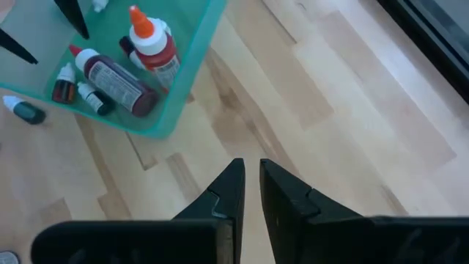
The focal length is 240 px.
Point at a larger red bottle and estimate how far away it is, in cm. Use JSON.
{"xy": [152, 40], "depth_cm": 18.8}
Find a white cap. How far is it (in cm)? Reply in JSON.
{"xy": [67, 72], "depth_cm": 27.5}
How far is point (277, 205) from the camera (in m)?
0.086
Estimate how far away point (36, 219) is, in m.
0.249
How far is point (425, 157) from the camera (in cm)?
26.2
